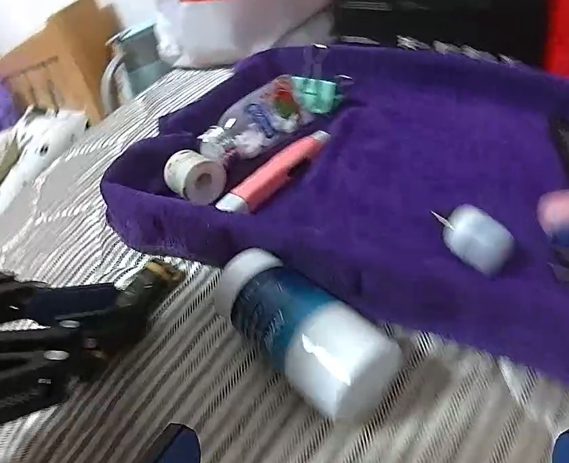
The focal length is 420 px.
In camera coordinates, point 461,80 has a depth of twenty-eight centimetres.
Along the camera's viewing axis, point 228,387 is seventeen centimetres out.
The camera is separated from point 301,1 by thirty-eight centimetres.
A straight line from point 461,80 to point 456,3 would be nine centimetres long.
The depth of point 456,3 exceeds that of point 552,390 by seventeen centimetres.
The camera is separated from point 28,368 by thirteen centimetres.
